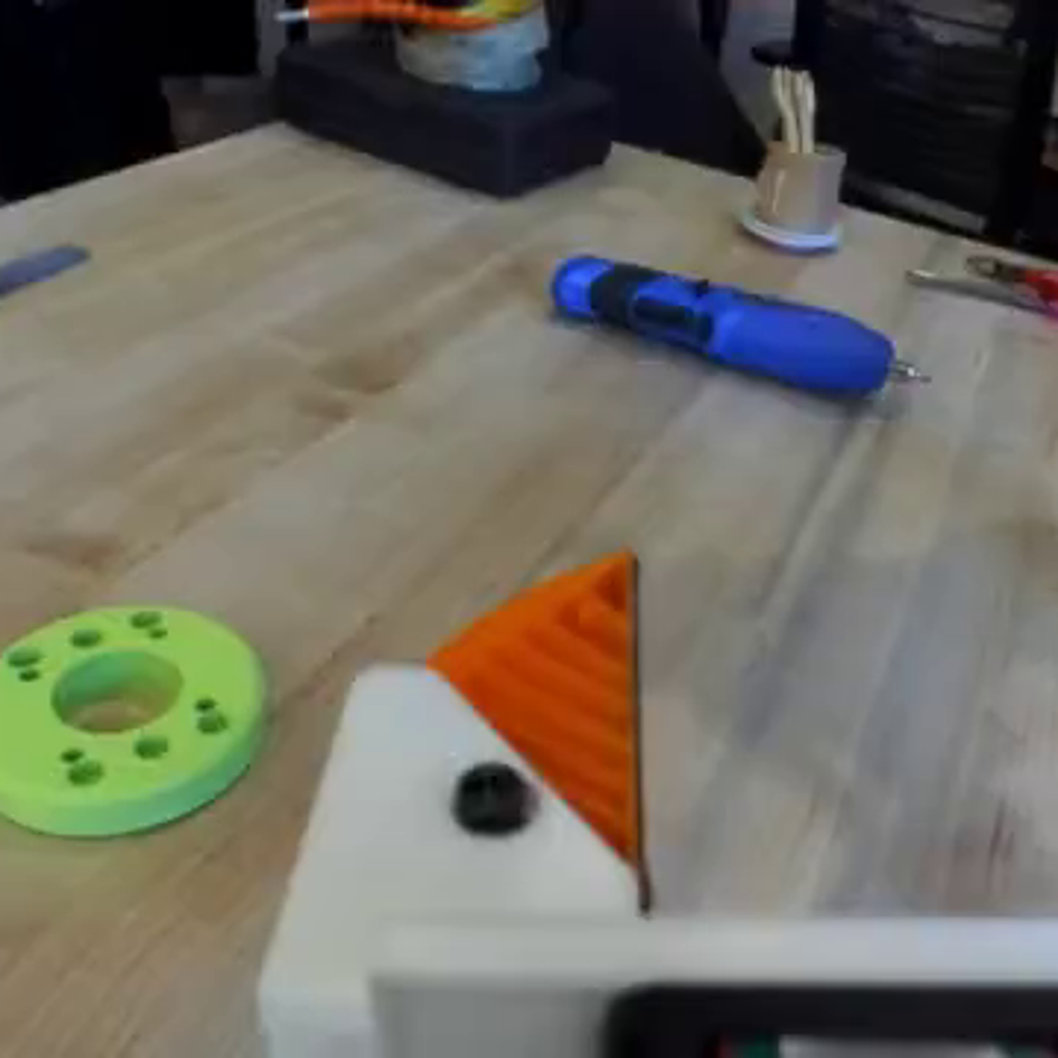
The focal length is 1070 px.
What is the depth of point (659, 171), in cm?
92.8
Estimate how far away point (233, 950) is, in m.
0.30
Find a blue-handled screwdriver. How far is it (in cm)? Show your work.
Pixel: (724, 324)
Edges: (553, 272), (900, 375)
Apparent span = √((900 − 553)² + (375 − 272)²) = 362 px
Physical span ≈ 21.4 cm
Depth = focal length × physical span / apparent span = 1070 × 21.4 / 362 = 63.3 cm
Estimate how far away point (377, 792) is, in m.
0.14
